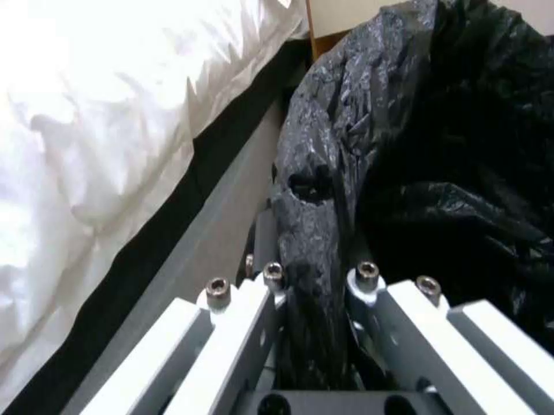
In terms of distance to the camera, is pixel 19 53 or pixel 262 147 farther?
pixel 262 147

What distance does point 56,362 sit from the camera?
0.36 meters

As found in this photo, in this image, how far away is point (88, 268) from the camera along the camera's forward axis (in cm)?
38.2

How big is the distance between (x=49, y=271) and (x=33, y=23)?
0.23 meters

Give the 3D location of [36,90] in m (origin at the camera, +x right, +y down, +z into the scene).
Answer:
(-0.275, -0.099, 0.320)

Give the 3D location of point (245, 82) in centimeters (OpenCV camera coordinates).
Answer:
(-8.0, -24.3, 73.7)

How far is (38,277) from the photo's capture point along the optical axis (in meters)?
0.32

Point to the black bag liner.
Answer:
(324,173)

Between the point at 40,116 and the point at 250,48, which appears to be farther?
the point at 250,48

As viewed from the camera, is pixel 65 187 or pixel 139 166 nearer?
pixel 65 187

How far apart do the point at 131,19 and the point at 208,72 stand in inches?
6.43

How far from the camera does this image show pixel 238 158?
2.544ft

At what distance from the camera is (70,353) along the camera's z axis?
0.38 metres

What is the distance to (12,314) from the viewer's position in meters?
0.30

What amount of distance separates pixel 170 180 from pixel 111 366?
0.779ft

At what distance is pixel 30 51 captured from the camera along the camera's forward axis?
32.4 cm

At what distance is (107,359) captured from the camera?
0.43 m

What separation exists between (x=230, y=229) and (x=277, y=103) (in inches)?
19.95
